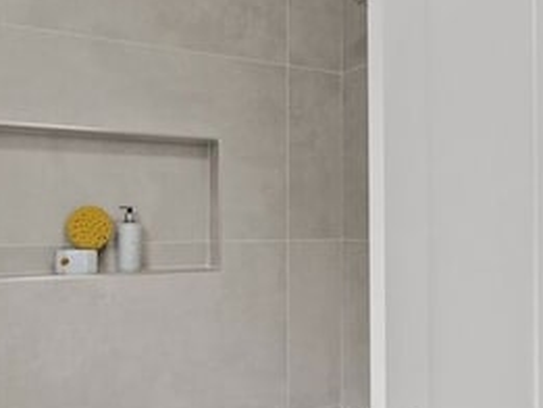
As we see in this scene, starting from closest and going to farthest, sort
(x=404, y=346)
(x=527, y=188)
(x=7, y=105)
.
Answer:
1. (x=404, y=346)
2. (x=527, y=188)
3. (x=7, y=105)

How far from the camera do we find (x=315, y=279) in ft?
7.14

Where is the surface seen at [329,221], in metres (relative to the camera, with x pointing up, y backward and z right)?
(-0.07, -2.21, 0.21)

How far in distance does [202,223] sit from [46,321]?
1.92ft

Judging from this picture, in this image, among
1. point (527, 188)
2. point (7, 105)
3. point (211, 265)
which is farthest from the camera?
point (211, 265)

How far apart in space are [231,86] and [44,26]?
1.93ft

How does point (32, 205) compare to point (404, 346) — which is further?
point (32, 205)

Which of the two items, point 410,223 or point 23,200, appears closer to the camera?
point 410,223

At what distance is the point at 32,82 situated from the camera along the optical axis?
68.4 inches

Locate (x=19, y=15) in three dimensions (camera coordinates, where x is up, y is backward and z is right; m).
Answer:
(0.52, -1.73, -0.69)

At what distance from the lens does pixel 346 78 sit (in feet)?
7.37

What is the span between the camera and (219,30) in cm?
203

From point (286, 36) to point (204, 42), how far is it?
0.31 meters

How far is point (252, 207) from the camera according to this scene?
6.75 ft

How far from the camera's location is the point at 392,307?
105 centimetres

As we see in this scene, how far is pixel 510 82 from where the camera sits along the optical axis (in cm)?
131

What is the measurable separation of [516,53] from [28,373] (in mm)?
1480

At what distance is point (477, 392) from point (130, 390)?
1.06 meters

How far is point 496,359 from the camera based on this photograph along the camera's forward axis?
125cm

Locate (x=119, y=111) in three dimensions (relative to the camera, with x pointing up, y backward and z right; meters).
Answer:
(0.27, -1.86, -0.45)

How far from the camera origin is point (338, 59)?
2.26 metres

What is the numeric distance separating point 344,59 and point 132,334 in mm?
1211

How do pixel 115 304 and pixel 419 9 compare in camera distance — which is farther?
pixel 115 304
